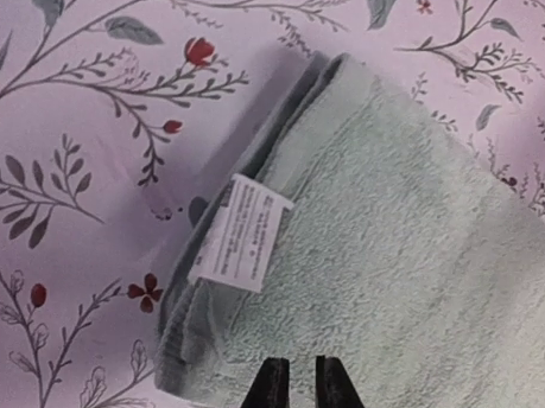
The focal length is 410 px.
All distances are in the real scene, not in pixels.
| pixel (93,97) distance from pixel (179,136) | 0.034 m |
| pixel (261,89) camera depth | 0.147 m |
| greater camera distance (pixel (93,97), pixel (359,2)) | pixel (359,2) |
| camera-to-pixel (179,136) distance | 0.137 m |
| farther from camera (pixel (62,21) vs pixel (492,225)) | pixel (492,225) |
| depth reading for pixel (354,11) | 0.161 m |
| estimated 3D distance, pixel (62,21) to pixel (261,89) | 0.081 m |
